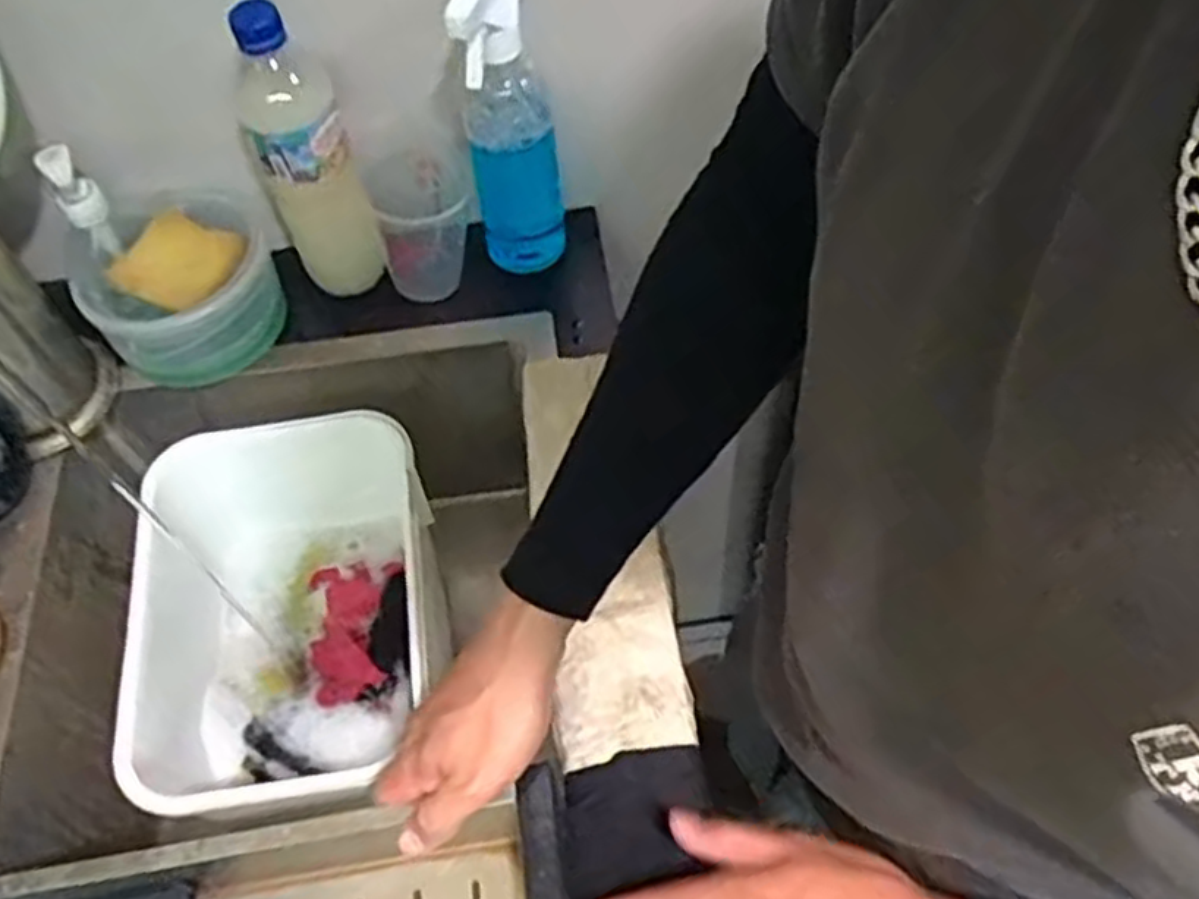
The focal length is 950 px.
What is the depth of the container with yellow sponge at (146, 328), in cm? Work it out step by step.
Endpoints: (69, 289), (283, 291)
True size ≈ 16.1 cm
Size in pixels = √((283 − 69)² + (291 − 289)²) = 214 px
Depth = focal length × true size / size in pixels = 950 × 16.1 / 214 = 71.5 cm
